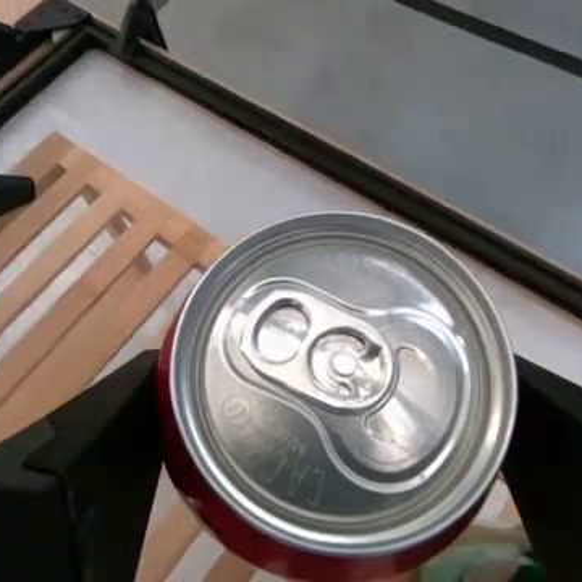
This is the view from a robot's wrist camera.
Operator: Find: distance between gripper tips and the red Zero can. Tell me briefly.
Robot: The red Zero can lies roughly 26 millimetres from the fingertips.
